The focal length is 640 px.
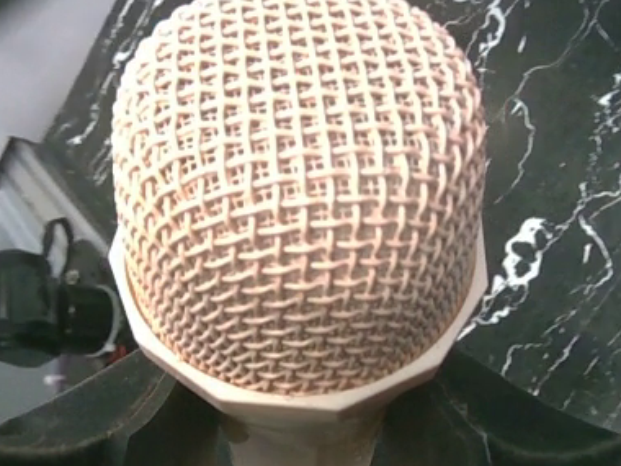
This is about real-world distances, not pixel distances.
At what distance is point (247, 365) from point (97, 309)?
51.7 centimetres

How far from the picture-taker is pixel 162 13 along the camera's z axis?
2.114 ft

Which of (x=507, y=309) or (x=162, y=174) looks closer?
(x=162, y=174)

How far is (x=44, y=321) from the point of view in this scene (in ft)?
1.64

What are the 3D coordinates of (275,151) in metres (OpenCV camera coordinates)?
(-0.004, -0.008, 0.065)

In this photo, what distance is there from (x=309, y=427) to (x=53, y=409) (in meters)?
0.03

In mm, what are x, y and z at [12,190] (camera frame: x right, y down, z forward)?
(-358, -51, 765)

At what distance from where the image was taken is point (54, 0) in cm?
71.0

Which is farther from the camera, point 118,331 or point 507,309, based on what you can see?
point 118,331

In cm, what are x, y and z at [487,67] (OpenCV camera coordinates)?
(11.6, -10.8, 41.8)

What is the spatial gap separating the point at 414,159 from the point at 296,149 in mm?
13

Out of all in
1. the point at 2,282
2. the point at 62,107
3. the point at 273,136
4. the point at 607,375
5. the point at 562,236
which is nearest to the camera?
the point at 273,136

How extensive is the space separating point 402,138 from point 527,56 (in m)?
0.37

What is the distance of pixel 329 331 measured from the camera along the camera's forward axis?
72 millimetres

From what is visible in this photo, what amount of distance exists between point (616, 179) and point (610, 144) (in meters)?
0.02

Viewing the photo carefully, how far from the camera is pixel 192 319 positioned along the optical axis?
75mm

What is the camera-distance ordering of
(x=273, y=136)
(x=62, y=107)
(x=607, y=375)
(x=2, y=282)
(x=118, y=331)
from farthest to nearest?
(x=62, y=107) → (x=118, y=331) → (x=2, y=282) → (x=607, y=375) → (x=273, y=136)

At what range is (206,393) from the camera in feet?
0.27

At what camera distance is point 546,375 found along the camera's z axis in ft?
1.19

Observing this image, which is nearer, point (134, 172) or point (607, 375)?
point (134, 172)

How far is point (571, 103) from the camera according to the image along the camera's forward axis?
1.252 ft

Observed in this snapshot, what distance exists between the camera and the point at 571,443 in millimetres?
67
